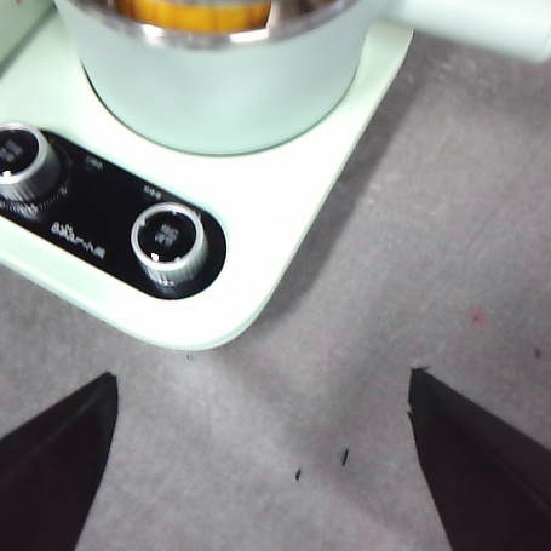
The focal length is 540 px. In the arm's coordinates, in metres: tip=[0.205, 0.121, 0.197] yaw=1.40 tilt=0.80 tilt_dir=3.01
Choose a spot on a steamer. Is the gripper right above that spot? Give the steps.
Steamer: pixel (228, 85)
Spot straight below the gripper: (273, 455)
Offset right in the picture ≈ -0.017 m
Offset up in the picture ≈ 0.135 m
Picture right, in the arm's axes = (cos(yaw), sin(yaw)) = (cos(1.40), sin(1.40)) = (0.170, 0.985)
Picture up, in the arm's axes = (-sin(yaw), cos(yaw)) = (-0.985, 0.170)
Move = offset right × picture right + offset up × picture up = -0.017 × (0.170, 0.985) + 0.135 × (-0.985, 0.170) = (-0.136, 0.006) m
Target = tip + move = (0.205, 0.121) + (-0.136, 0.006) = (0.069, 0.127) m
Length of the move = √((-0.136)² + 0.006²) = 0.136 m
Lined up (within 0.02 m)? 0.136 ≥ 0.02, so no
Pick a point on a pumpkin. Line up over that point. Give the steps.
Pumpkin: pixel (200, 17)
Spot straight below the gripper: (273, 455)
Offset right in the picture ≈ -0.025 m
Offset up in the picture ≈ 0.140 m
Picture right, in the arm's axes = (cos(yaw), sin(yaw)) = (cos(1.40), sin(1.40)) = (0.170, 0.985)
Picture up, in the arm's axes = (-sin(yaw), cos(yaw)) = (-0.985, 0.170)
Move = offset right × picture right + offset up × picture up = -0.025 × (0.170, 0.985) + 0.140 × (-0.985, 0.170) = (-0.142, -0.001) m
Target = tip + move = (0.205, 0.121) + (-0.142, -0.001) = (0.063, 0.120) m
Length of the move = √((-0.142)² + (-0.001)²) = 0.142 m
Lined up before the move (within 0.02 m)? 0.142 ≥ 0.02, so no
